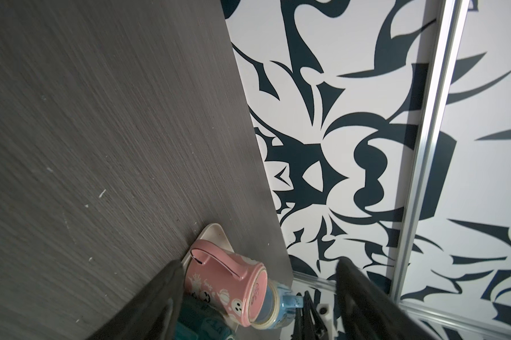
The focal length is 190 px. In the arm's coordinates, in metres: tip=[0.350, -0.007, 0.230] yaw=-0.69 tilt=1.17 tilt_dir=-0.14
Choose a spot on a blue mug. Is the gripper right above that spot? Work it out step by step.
Blue mug: at (284, 306)
Where the gripper would land: (56, 221)
Offset right in the picture ≈ 0.292 m
Offset up in the picture ≈ -0.209 m
Picture right, in the arm's axes = (cos(yaw), sin(yaw)) = (cos(-0.69), sin(-0.69)) = (0.771, -0.637)
Picture up, in the arm's axes = (-sin(yaw), cos(yaw)) = (0.637, 0.771)
Move = offset right * picture right + offset up * picture up = 0.292 * (0.771, -0.637) + (-0.209) * (0.637, 0.771) = (0.092, -0.347) m
New position = tip + move = (0.350, -0.007) + (0.092, -0.347) = (0.442, -0.354) m
Length of the move = sqrt(0.092^2 + (-0.347)^2) = 0.359 m
Lined up (within 0.02 m)? 0.359 >= 0.02, so no
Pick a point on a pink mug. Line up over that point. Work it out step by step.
Pink mug: at (225, 279)
Where the gripper would land: (56, 221)
Offset right in the picture ≈ 0.167 m
Offset up in the picture ≈ -0.113 m
Picture right, in the arm's axes = (cos(yaw), sin(yaw)) = (cos(-0.69), sin(-0.69)) = (0.771, -0.637)
Picture up, in the arm's axes = (-sin(yaw), cos(yaw)) = (0.637, 0.771)
Move = offset right * picture right + offset up * picture up = 0.167 * (0.771, -0.637) + (-0.113) * (0.637, 0.771) = (0.057, -0.194) m
New position = tip + move = (0.350, -0.007) + (0.057, -0.194) = (0.407, -0.201) m
Length of the move = sqrt(0.057^2 + (-0.194)^2) = 0.202 m
Already lined up (within 0.02 m)? 0.202 >= 0.02, so no
